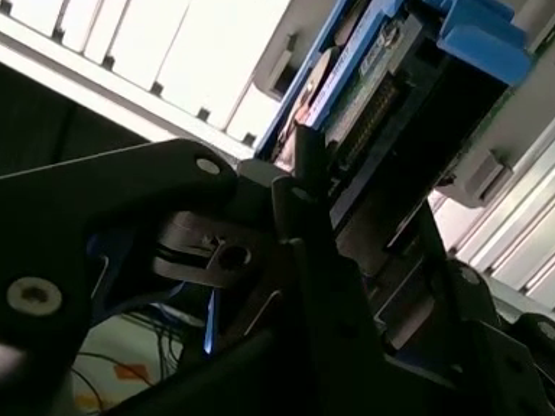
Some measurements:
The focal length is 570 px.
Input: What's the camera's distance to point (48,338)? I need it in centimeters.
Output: ~6.7 centimeters
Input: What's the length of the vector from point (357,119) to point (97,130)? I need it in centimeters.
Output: ~127.8 centimeters
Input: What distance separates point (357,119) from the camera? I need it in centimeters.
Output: ~14.1 centimeters
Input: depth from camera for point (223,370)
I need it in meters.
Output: ~0.077 meters
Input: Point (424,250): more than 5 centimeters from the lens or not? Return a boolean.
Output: true
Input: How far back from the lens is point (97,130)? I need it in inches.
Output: ~52.6 inches
